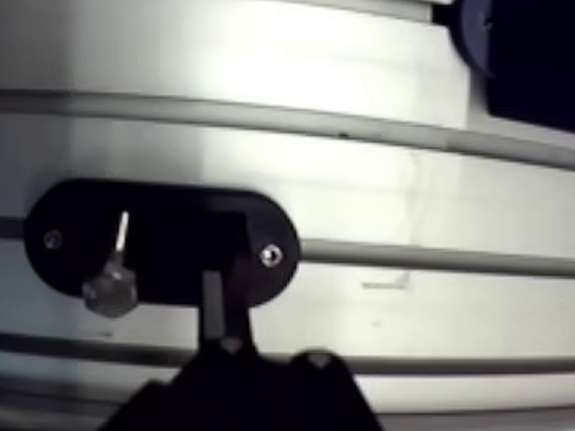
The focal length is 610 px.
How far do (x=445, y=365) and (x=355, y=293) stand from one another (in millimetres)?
63

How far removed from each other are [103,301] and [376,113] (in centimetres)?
12.5

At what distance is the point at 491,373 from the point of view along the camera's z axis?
27.5cm

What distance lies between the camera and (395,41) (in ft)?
0.748

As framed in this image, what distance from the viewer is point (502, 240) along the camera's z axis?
0.256 metres

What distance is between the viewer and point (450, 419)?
27.2 centimetres

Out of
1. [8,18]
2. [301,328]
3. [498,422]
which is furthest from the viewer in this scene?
[498,422]

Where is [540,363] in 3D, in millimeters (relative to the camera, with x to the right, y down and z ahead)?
(129, 72, 279)

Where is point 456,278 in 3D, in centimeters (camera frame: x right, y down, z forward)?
(7.4, 2.7, 25.6)

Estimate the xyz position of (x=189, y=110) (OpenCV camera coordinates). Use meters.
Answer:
(-0.037, -0.040, 0.226)

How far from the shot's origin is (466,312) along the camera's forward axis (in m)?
0.261

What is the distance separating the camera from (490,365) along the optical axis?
0.274 m

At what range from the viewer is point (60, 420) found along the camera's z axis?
23.4cm

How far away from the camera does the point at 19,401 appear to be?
0.769 feet

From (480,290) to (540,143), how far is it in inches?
2.77

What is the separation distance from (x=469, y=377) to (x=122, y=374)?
0.159m

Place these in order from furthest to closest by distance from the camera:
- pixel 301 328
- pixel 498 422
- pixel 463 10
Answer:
1. pixel 498 422
2. pixel 301 328
3. pixel 463 10

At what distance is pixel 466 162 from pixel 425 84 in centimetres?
3.7

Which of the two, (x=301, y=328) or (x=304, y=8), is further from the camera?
(x=301, y=328)

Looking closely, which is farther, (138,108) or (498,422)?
(498,422)

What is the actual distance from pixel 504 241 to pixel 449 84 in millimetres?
73

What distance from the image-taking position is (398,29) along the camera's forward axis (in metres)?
0.227

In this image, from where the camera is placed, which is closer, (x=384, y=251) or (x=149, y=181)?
(x=149, y=181)
